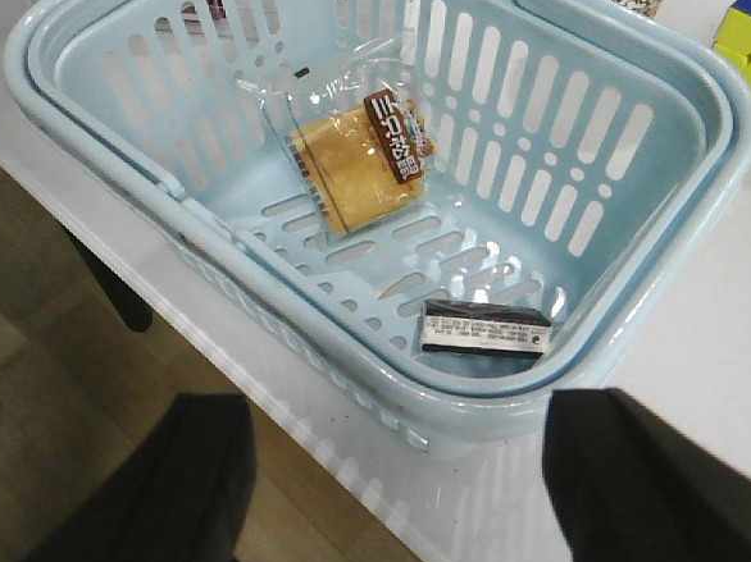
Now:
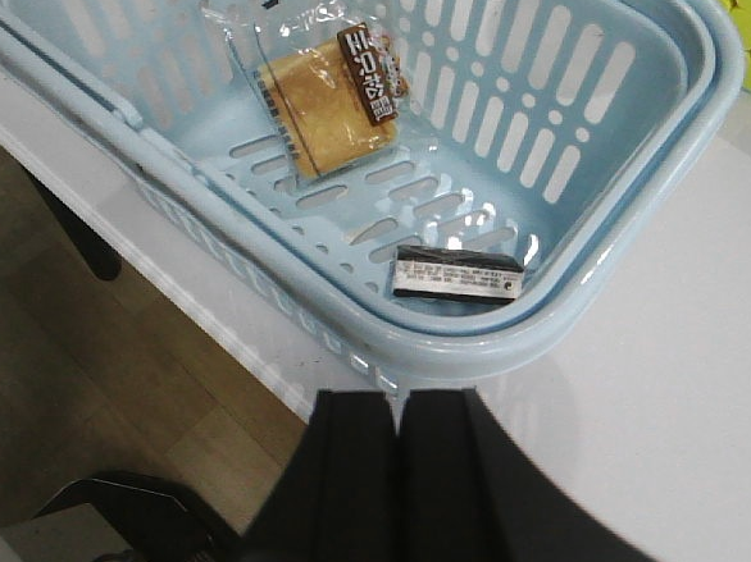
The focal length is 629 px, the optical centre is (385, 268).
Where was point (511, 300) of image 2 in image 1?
[540, 354]
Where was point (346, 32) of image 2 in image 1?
[372, 97]
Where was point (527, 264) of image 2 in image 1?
[554, 317]
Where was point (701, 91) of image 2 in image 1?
[721, 150]
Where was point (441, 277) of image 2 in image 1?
[469, 331]
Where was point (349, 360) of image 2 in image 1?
[379, 417]
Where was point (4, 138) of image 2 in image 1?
[49, 202]
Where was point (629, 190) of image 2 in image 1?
[653, 250]
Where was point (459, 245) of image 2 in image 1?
[486, 298]
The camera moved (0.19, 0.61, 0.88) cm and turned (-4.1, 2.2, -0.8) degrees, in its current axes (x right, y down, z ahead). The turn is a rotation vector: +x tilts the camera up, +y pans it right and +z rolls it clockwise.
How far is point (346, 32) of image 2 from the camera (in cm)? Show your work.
In image 1: (372, 97)
Lens distortion: small
Corrected for the turn = (372, 97) rotated by (4.1, -2.2, 0.8) degrees = (350, 47)
Parallax in y = 47 − 32 = 15 px
Pixels from centre = 47 − 268 = -221 px
Depth = (focal length × move down − pixels from centre × move ahead) ÷ parallax = (629 × 0.61 − (-221) × 0.88) ÷ 15 = (383.69 − (-194.48)) ÷ 15 = 578.17 ÷ 15 = 38.5 cm
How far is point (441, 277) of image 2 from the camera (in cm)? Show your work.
In image 1: (469, 331)
Lens distortion: small
Corrected for the turn = (469, 331) rotated by (4.1, -2.2, 0.8) degrees = (444, 287)
Parallax in y = 287 − 277 = 10 px
Pixels from centre = 287 − 268 = 19 px
Depth = (focal length × move down − pixels from centre × move ahead) ÷ parallax = (629 × 0.61 − 19 × 0.88) ÷ 10 = (383.69 − 16.72) ÷ 10 = 366.97 ÷ 10 = 36.7 cm
